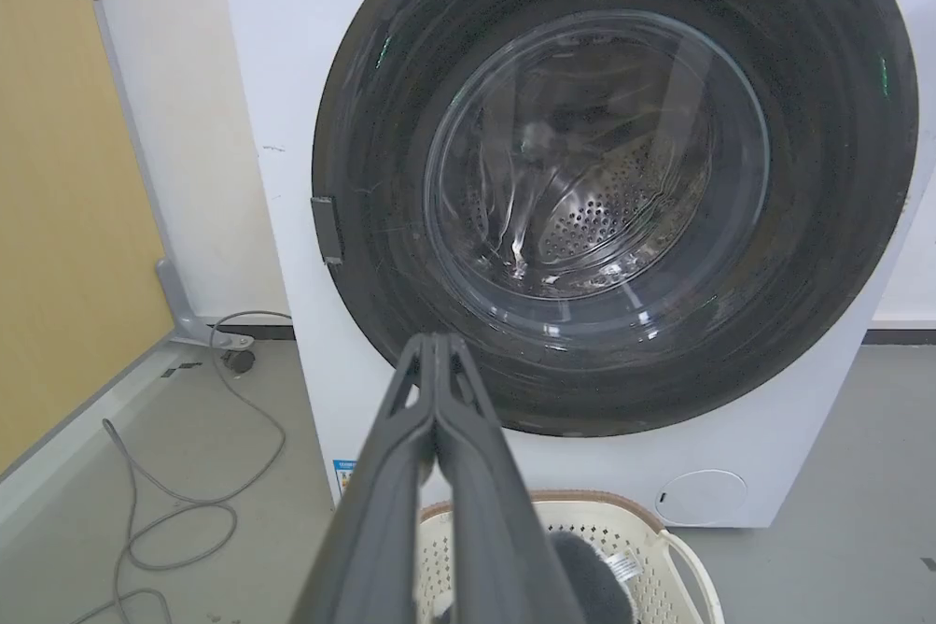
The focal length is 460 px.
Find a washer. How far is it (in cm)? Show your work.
Location: (588, 178)
Edge pixels: (281, 261), (893, 261)
Span in pixels = 893 - 281 = 612 px
Real span ≈ 60.2 cm
Distance from the camera = focal length × real span / span in pixels = 460 × 60.2 / 612 = 45.2 cm
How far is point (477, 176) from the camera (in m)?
0.453
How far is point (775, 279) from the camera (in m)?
0.407
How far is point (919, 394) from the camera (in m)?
0.866
